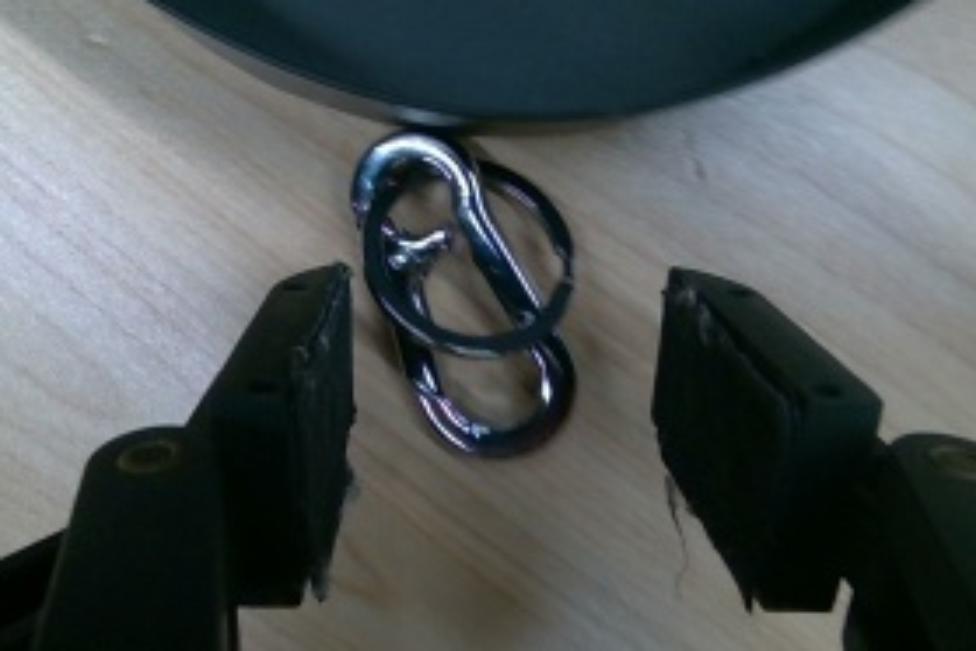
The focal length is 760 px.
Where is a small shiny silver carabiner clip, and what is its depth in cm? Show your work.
Position in the image: (411, 159)
Opposite edges: (448, 140), (501, 455)
Size in the image = sqrt((501 - 448)^2 + (455 - 140)^2) = 319 px
Actual size ≈ 4.7 cm
Distance from the camera = focal length * actual size / size in the image = 760 * 4.7 / 319 = 11.2 cm
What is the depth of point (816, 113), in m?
0.114
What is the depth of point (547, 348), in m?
0.114
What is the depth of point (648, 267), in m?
0.115
